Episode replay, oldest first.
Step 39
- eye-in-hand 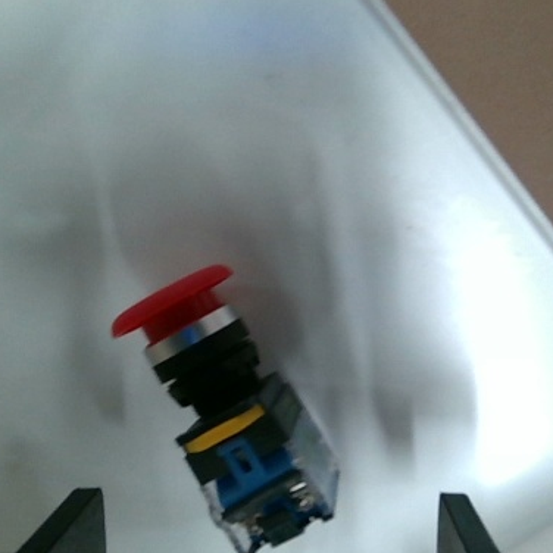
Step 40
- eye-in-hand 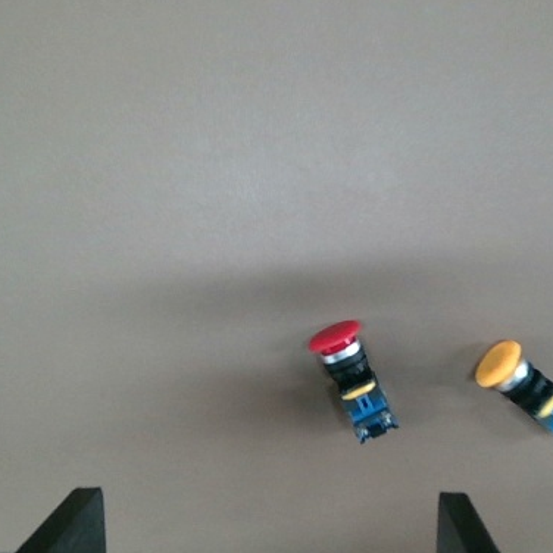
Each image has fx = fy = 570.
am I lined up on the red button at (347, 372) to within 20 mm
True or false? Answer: False
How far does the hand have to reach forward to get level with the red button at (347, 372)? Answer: 221 mm
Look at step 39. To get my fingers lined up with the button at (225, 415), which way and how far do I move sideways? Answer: Left by 13 mm
